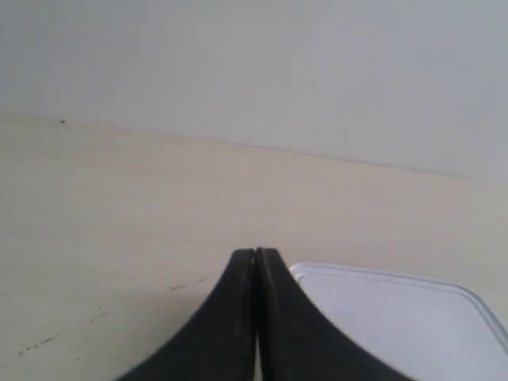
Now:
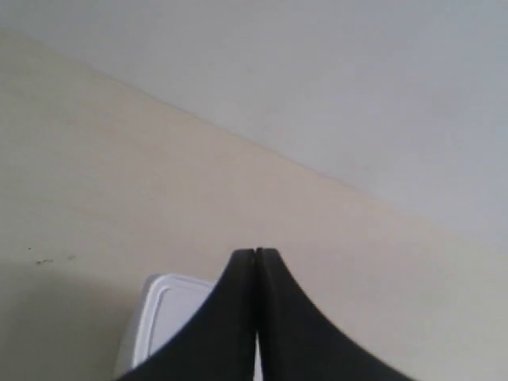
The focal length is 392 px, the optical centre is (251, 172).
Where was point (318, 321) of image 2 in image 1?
on the gripper
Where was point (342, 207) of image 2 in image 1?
[461, 190]
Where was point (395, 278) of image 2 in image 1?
out of view
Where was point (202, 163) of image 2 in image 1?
[298, 182]
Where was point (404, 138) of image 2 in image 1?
[500, 95]
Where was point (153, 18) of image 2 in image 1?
[216, 70]
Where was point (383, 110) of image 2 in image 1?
[465, 73]
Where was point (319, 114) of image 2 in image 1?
[398, 101]
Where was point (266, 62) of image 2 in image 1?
[327, 70]
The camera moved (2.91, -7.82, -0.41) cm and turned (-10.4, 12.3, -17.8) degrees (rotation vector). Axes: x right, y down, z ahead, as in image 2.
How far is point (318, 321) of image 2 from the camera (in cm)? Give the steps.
Match in image 1: it moves with the camera, so can't triangulate
Depth ≈ 7.8 cm
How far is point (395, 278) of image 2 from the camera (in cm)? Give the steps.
Match in image 1: out of view, so can't triangulate
Depth ≈ 67.0 cm
